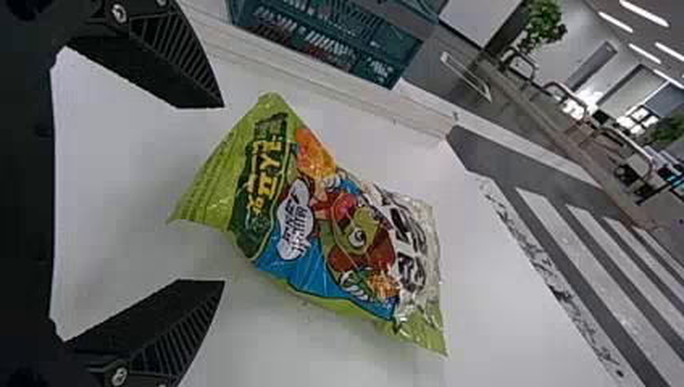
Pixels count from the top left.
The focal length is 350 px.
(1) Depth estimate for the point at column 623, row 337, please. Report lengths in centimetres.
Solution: That's 224.0 centimetres.
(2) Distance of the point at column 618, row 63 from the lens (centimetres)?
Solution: Looks like 941.2 centimetres.
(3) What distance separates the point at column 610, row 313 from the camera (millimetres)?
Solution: The point at column 610, row 313 sits about 2402 millimetres away.
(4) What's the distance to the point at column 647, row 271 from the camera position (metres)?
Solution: Roughly 3.600 metres.
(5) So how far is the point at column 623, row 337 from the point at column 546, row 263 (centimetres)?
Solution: My estimate is 62.6 centimetres.
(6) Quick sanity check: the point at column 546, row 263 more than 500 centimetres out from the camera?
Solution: no
